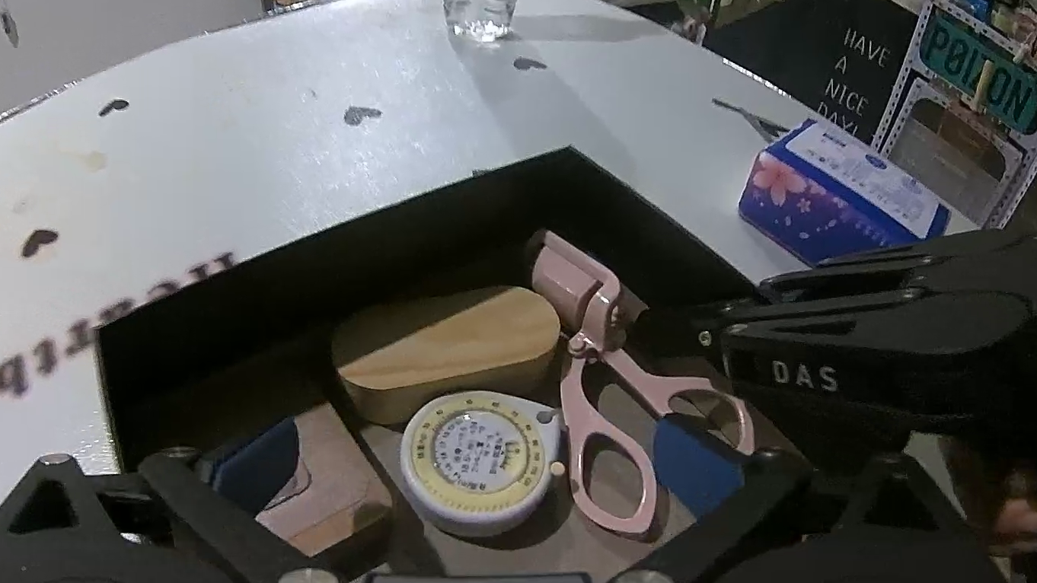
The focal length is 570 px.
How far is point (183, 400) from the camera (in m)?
0.182
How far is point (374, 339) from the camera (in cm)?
20.6
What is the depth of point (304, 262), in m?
0.185
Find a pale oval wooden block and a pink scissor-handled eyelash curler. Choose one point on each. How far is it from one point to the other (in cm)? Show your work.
Pale oval wooden block: pixel (403, 355), depth ≈ 20.2 cm
Pink scissor-handled eyelash curler: pixel (585, 293), depth ≈ 21.7 cm
Gap across the image ≈ 7.2 cm
Depth gap = 21.7 - 20.2 = 1.5 cm
Total distance = √(gap across the image² + depth gap²) = √(7.2² + 1.5²) = 7.4 cm
